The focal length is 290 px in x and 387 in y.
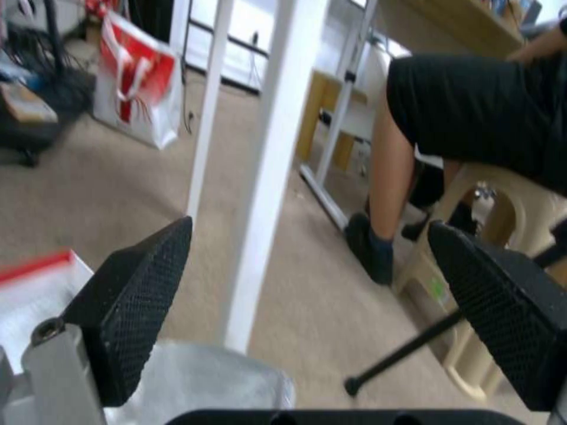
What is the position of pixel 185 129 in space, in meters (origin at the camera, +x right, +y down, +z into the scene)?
(-0.524, -0.343, 1.517)

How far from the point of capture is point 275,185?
0.28 meters

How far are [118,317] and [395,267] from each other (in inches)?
45.53

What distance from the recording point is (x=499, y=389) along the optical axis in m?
0.84

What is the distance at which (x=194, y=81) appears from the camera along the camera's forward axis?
2.49 meters

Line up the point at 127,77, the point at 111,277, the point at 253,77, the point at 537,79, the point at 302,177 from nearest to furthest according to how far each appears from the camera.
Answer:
1. the point at 111,277
2. the point at 537,79
3. the point at 127,77
4. the point at 302,177
5. the point at 253,77

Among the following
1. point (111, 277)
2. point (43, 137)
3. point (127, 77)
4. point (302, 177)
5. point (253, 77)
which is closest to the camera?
point (111, 277)

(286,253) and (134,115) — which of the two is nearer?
(286,253)

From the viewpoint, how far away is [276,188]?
0.28 metres

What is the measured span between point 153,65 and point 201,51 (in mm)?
1831

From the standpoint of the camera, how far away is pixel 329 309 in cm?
83.4

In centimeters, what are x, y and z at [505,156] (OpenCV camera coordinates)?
(56.9, -11.6, 72.8)

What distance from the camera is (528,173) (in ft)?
2.33

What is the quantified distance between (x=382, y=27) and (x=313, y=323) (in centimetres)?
102.4

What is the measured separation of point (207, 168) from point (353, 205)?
0.81 meters

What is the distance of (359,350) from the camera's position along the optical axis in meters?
0.75

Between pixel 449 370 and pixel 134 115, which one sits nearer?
pixel 449 370

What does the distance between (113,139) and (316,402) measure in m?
1.06

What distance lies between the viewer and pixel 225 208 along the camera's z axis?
3.460 ft

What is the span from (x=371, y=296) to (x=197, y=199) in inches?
24.29

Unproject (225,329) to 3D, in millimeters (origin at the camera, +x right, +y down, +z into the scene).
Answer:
(-64, 94, 315)

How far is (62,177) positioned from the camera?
845 millimetres

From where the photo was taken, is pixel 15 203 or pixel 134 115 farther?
pixel 134 115
